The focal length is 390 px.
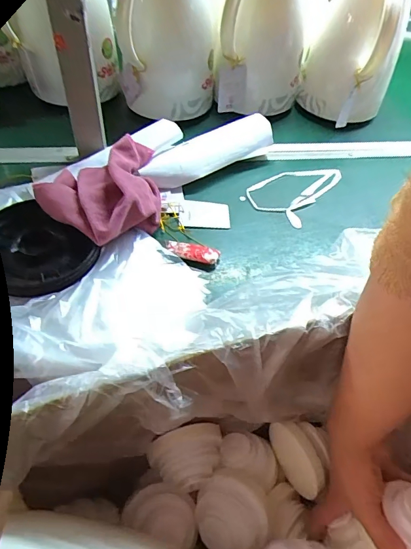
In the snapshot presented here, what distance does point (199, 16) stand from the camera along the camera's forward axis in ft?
2.531

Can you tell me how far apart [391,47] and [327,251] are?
0.368m

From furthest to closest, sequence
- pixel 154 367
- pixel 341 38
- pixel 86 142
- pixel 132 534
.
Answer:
pixel 341 38 → pixel 86 142 → pixel 132 534 → pixel 154 367

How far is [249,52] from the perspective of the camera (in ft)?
2.318

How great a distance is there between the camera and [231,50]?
0.687 metres

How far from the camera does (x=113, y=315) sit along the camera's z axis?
0.421m

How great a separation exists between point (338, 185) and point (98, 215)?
0.378 meters

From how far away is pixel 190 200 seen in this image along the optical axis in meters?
0.564

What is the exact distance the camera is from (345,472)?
1.209ft

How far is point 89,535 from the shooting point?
12.21 inches

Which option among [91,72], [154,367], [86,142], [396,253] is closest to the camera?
[396,253]

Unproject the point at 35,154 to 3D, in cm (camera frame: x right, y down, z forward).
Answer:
(-26.5, -18.6, 60.9)

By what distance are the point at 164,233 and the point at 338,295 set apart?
0.815 ft

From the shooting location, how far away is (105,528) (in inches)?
13.18

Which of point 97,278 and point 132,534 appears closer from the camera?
point 132,534

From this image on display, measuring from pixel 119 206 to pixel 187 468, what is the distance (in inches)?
11.74

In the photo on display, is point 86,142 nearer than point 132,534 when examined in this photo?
No

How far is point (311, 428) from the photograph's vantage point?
469 mm

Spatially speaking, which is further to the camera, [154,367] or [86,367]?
[86,367]

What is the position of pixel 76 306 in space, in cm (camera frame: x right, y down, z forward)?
(-13.8, 3.4, 42.2)

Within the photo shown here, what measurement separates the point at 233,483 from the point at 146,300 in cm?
22.2

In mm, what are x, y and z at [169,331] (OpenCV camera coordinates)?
(-38, 60, 420)

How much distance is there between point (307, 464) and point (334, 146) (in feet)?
1.665
